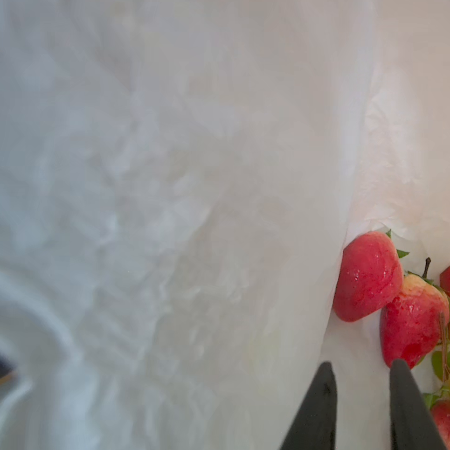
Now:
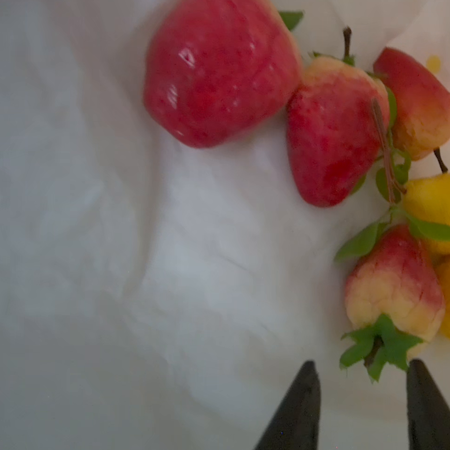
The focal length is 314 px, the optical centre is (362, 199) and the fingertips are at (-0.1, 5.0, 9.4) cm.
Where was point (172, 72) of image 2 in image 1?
[348, 283]
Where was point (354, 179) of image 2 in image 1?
[420, 356]
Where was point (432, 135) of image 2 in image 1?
out of view
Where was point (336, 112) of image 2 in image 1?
[419, 313]
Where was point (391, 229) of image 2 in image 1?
[441, 402]
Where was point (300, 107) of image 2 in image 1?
[397, 304]
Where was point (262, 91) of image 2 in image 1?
[383, 296]
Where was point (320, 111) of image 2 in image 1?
[409, 310]
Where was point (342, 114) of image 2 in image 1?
[422, 315]
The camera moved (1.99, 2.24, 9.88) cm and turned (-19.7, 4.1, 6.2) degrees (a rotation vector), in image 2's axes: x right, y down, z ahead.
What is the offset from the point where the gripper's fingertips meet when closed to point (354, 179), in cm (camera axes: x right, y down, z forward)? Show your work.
Same point in image 1: (420, 356)
Lens distortion: small, but non-square pixels can throw off triangulation
Depth ≈ 15.4 cm
Right of the camera = (x - centre x) × depth / focal length = (354 - 362) × 15.4 / 314 = -0.4 cm
Down from the camera = (y - centre y) × depth / focal length = (179 - 199) × 15.4 / 314 = -1.0 cm
Offset = (right, down, depth) - fingertips = (-0.4, -1.0, 15.4) - (-0.1, 5.0, 9.4) = (-0.3, -6.0, 6.0) cm
Between the fingers? no
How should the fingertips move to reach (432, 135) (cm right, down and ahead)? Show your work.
Same point in image 1: out of view, so can't triangulate
Depth ≈ 18.2 cm
Right of the camera ≈ 4.1 cm
Down from the camera ≈ -3.5 cm
Offset = (right, down, depth) - fingertips = (4.1, -3.5, 18.2) - (-0.1, 5.0, 9.4) = (4.2, -8.5, 8.8) cm
Between the fingers? no
